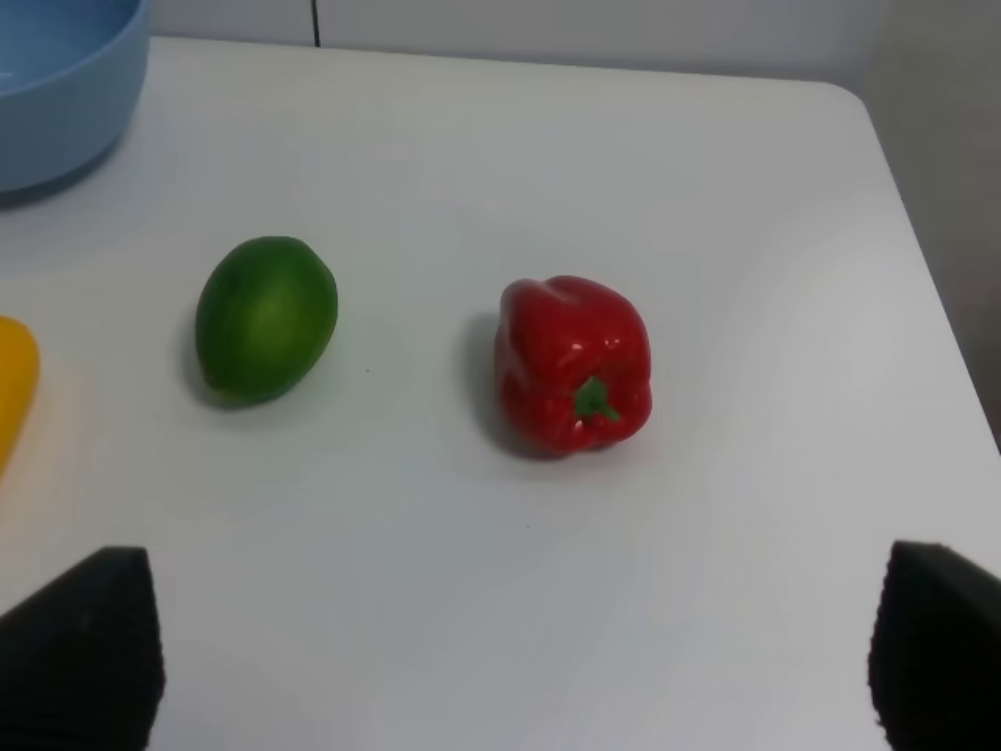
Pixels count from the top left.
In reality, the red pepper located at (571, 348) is 7 centimetres wide.
